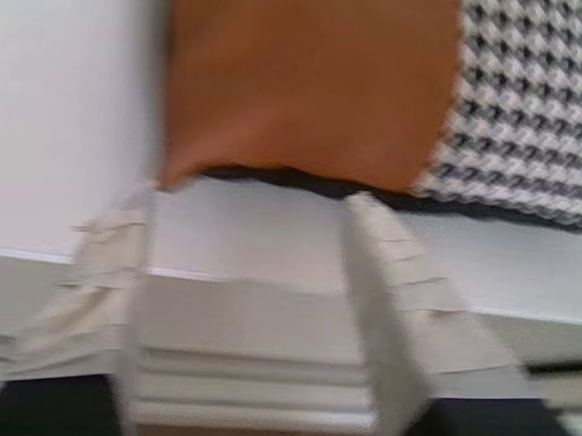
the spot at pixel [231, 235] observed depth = 40 centimeters
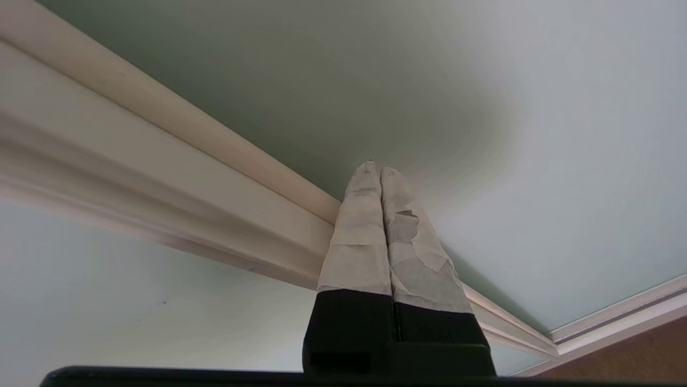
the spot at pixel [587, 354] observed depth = 68 centimeters
